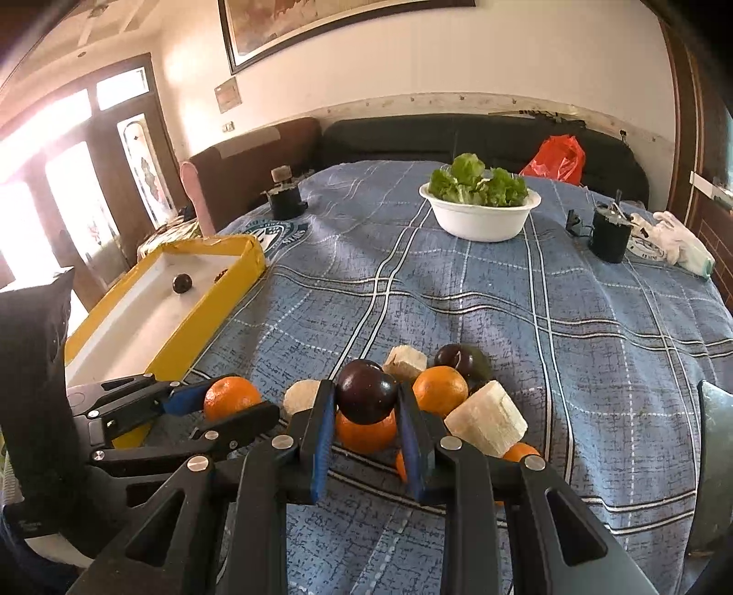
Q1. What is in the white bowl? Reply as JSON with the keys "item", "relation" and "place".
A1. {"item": "leafy greens", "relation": "in", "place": "white bowl"}

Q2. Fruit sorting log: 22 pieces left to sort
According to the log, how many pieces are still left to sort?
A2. 22 pieces

Q3. closer one? the red bag at x=557, y=158 / point x=566, y=318
A3. Point x=566, y=318.

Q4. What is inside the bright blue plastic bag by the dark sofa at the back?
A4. The bright plastic bag by the dark sofa is red, not blue, and its contents can't be seen.

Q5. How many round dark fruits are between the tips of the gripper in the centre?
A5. Just one

